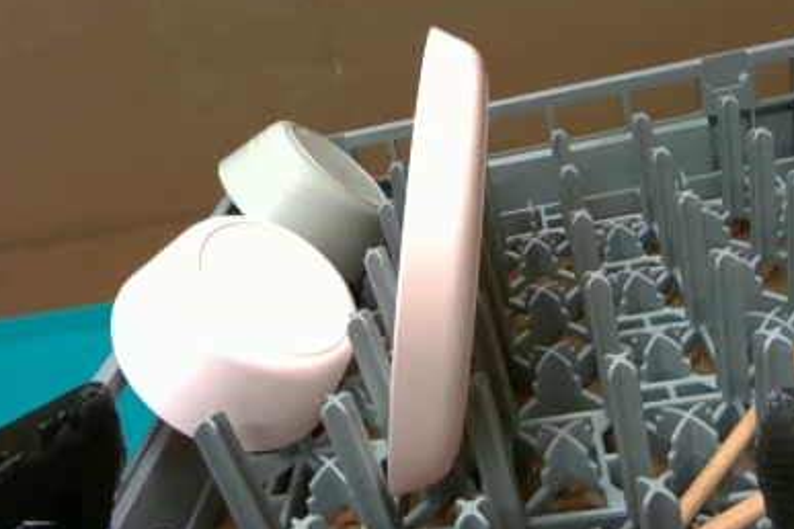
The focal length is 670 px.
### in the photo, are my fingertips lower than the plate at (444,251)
Yes

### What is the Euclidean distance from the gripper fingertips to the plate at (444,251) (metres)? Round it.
About 0.10 metres

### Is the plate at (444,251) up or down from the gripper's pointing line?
Down

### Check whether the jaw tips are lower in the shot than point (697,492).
No

